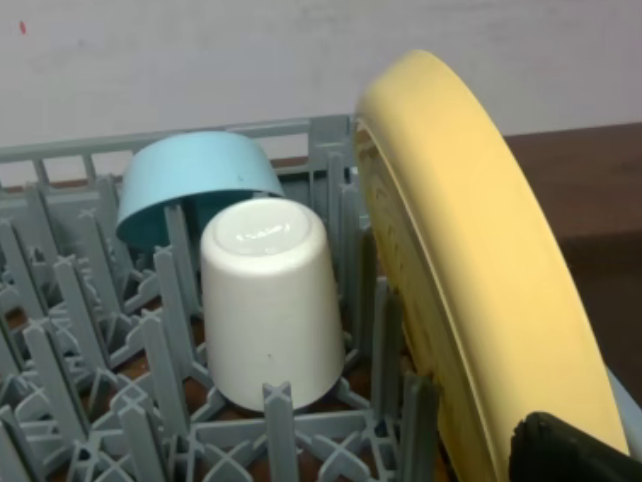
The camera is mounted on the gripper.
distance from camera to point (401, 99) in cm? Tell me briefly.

16.0 cm.

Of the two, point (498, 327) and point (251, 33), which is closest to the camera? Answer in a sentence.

Point (498, 327) sits closer.

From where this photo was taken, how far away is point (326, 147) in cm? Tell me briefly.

Estimated at 43.7 cm.

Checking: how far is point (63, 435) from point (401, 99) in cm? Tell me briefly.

About 23.5 cm.

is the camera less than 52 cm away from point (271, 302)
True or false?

True.

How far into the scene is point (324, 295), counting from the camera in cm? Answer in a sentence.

It's 25.3 cm away.

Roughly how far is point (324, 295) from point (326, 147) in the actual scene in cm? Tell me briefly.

Best guess: 20.8 cm.

